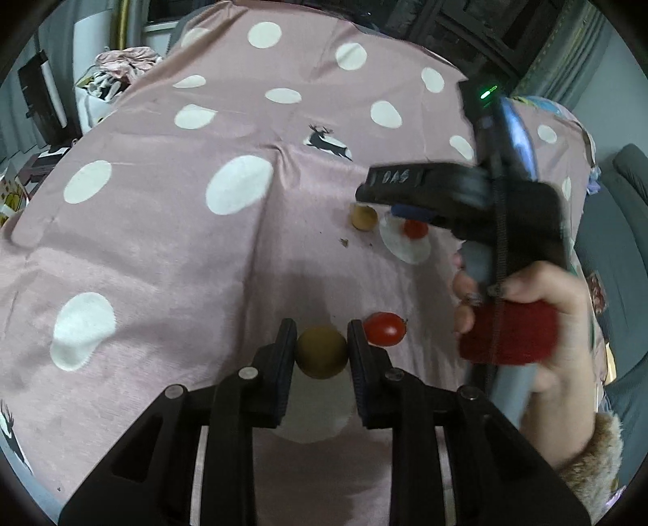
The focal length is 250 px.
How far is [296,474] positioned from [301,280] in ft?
0.47

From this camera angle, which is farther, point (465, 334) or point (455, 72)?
point (455, 72)

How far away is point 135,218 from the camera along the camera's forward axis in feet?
0.56

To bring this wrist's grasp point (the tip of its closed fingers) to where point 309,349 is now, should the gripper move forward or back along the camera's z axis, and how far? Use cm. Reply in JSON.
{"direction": "back", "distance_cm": 2.0}

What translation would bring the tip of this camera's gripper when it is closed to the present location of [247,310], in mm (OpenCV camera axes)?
(-47, -7, 15)

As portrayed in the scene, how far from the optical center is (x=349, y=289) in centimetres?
20.4

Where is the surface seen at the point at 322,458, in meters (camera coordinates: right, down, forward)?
(-0.001, 0.121, 0.121)

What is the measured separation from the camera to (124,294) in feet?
0.46

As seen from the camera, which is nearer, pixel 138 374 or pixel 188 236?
pixel 138 374

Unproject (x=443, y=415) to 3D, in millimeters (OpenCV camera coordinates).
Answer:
(39, 49, 64)

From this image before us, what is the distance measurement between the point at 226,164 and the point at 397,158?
26.3cm

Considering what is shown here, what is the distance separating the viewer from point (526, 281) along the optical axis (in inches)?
3.59

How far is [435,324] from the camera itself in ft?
0.68

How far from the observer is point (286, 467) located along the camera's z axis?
4.39 inches

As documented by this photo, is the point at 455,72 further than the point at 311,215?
Yes

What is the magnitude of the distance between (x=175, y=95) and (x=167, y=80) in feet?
0.38

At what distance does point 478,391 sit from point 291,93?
1.646 ft

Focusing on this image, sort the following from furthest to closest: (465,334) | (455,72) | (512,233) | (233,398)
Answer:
1. (455,72)
2. (465,334)
3. (512,233)
4. (233,398)

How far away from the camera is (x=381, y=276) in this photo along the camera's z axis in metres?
0.22

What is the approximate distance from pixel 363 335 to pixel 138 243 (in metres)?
0.19

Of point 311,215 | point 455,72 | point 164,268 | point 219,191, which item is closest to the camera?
point 164,268

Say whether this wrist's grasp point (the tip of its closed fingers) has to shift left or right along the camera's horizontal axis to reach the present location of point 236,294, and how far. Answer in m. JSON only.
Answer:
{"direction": "left", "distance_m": 0.052}

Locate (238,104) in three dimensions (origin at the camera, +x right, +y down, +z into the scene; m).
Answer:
(-0.140, -0.259, 0.323)

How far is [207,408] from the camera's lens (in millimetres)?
65

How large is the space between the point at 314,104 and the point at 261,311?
0.39 m

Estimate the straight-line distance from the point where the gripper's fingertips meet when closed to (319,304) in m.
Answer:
0.06

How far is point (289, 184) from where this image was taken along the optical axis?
0.794 ft
